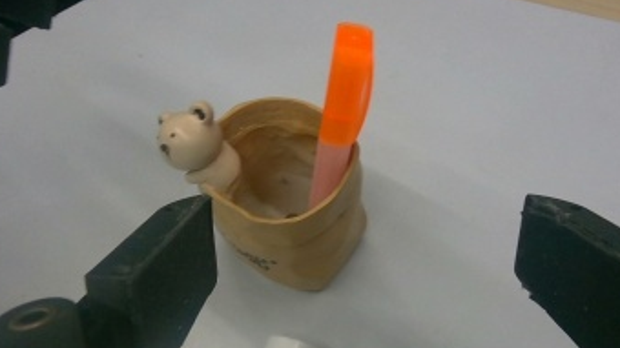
With the gripper opened to 1.4 in, will the orange cap fit between the fingers?
A: No B: Yes
B
Give me the longest visible dimension of the orange cap.
A: 1.7 in B: 1.0 in
A
